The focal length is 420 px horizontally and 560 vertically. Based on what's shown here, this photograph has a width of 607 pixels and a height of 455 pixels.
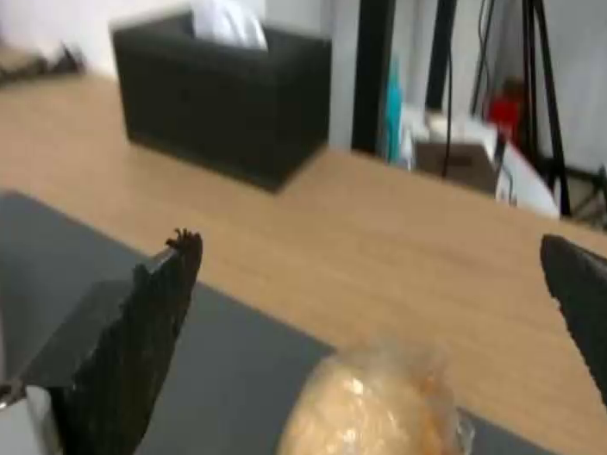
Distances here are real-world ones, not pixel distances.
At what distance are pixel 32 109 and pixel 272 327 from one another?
0.409 metres

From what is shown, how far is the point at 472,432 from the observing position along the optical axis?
0.215 meters

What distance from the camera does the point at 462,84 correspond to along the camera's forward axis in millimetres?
1452

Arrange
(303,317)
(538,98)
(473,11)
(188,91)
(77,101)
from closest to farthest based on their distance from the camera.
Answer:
(303,317), (188,91), (77,101), (473,11), (538,98)

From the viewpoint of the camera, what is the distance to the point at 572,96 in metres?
2.295

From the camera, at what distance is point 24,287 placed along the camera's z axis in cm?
29.7

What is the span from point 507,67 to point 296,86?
230.5 cm

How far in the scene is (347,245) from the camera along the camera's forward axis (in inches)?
13.25

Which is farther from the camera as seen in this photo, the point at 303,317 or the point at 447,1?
the point at 447,1

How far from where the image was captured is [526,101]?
7.088 feet

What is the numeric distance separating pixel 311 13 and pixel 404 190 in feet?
0.975

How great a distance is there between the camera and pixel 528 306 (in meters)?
0.287

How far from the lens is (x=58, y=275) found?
0.305 metres

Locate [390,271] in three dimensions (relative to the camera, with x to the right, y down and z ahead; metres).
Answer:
(0.066, 0.025, 0.313)

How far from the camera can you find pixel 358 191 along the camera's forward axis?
1.311 ft

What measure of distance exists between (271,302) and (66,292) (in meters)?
0.135

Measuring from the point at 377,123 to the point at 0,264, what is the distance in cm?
47.2

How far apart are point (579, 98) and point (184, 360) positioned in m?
2.689

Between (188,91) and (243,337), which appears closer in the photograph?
(243,337)

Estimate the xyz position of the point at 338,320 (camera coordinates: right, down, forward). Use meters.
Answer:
(0.024, 0.046, 0.275)

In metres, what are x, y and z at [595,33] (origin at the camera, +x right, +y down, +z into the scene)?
(1.577, -0.792, 2.140)

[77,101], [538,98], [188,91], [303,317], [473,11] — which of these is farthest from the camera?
[538,98]

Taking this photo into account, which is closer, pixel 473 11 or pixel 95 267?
pixel 95 267
